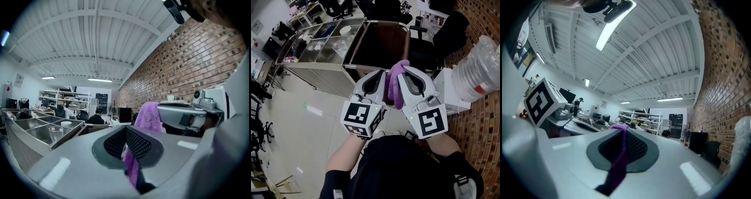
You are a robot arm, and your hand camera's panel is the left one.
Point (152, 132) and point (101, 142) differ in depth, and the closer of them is point (101, 142).
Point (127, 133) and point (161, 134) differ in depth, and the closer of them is point (161, 134).
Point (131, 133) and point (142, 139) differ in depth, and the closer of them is point (142, 139).
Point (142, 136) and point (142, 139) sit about 0.4 centimetres from each other.
